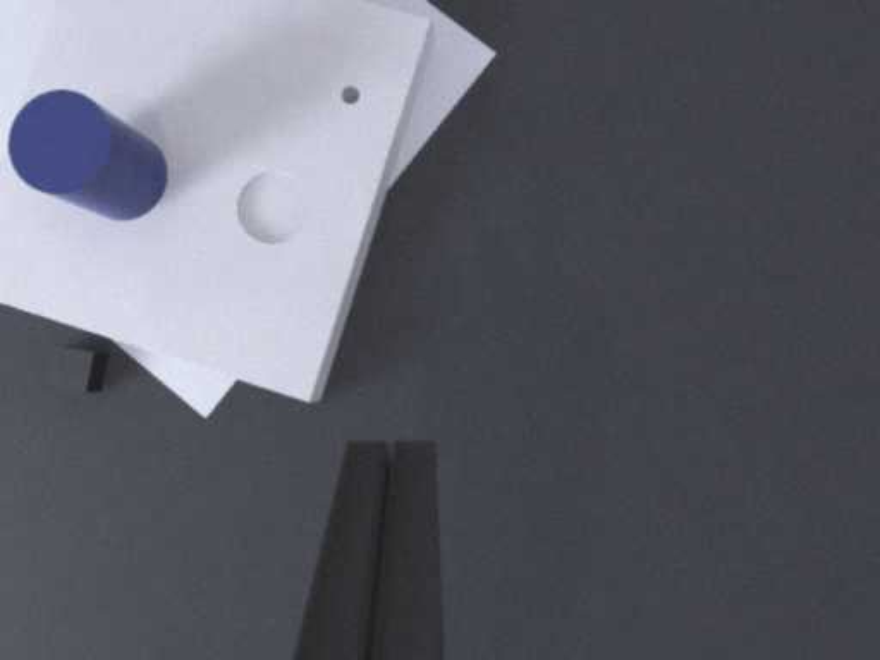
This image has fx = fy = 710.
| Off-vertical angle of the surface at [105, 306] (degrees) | 90° |
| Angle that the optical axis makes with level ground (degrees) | 85° |
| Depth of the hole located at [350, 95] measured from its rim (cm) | 1.4 centimeters |
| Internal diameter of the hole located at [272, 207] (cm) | 3.9 centimeters |
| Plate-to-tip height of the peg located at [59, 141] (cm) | 5.8 centimeters |
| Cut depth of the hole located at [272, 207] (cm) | 0.4 centimeters |
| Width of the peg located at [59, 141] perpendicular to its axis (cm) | 4.8 centimeters |
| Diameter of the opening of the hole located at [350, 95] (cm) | 1.0 centimeters |
